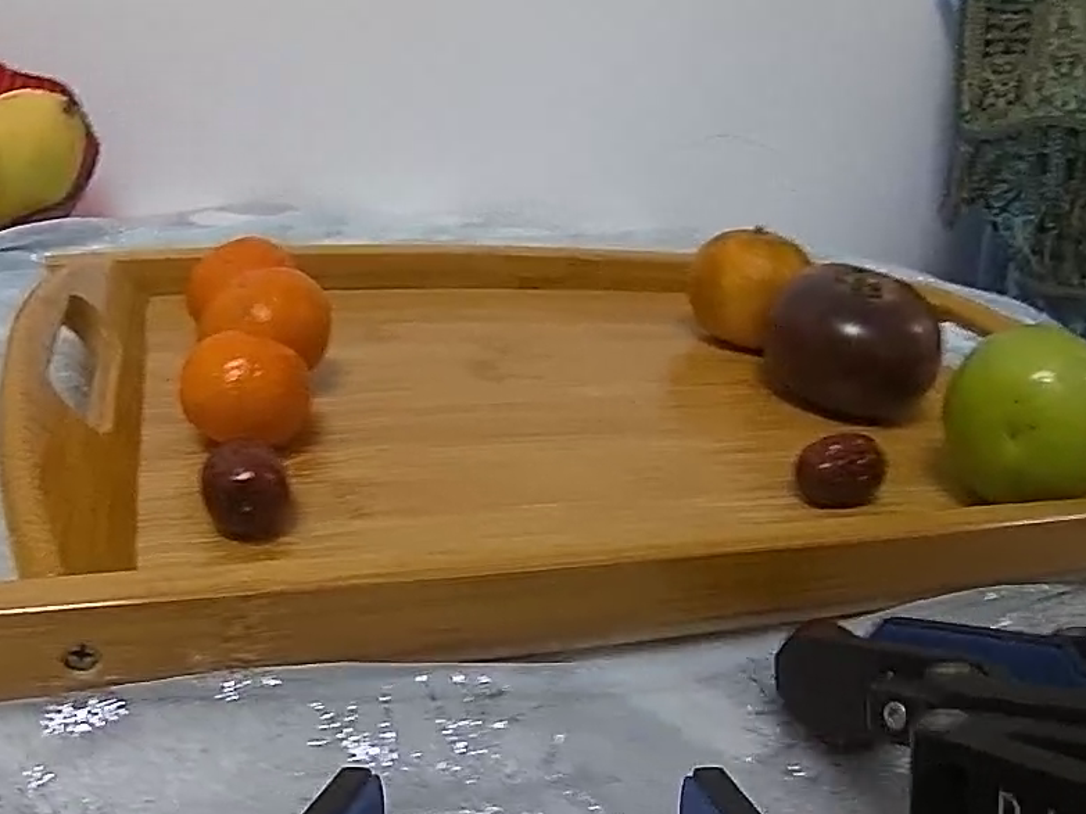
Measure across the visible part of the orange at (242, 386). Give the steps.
True size ~ 3.6 cm
Endpoints: (177, 384), (308, 390)
Size in the image = sqrt((308 - 177)**2 + (390 - 384)**2) = 131 px
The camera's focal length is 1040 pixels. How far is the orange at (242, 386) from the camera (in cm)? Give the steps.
Depth = focal length * true size / size in the image = 1040 * 3.6 / 131 = 28.6 cm
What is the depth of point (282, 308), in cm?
29.9
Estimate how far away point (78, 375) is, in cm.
30.8
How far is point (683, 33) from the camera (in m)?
0.740
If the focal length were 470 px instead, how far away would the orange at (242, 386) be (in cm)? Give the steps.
Depth = focal length * true size / size in the image = 470 * 3.6 / 131 = 12.9 cm
